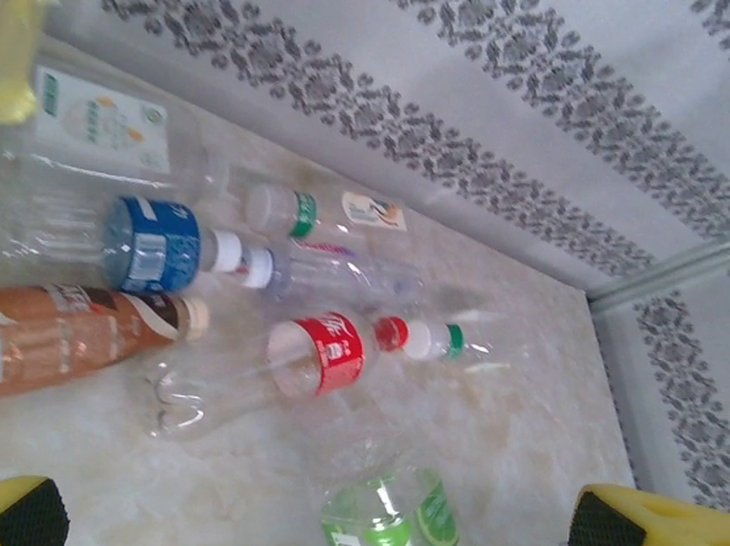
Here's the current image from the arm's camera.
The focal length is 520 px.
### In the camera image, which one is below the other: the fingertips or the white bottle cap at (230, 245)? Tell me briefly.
The fingertips appear below the white bottle cap at (230, 245) in the camera image.

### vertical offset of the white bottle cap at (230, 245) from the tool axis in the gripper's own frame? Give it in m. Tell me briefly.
You'd move 0.05 meters down.

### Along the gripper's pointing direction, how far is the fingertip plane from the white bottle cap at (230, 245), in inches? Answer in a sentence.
In the gripper's forward direction, the gap from the tips to the white bottle cap at (230, 245) measures 12 inches.

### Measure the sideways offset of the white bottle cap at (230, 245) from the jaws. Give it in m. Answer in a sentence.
Taken left-right from the claw, the white bottle cap at (230, 245) is located 0.06 meters left.

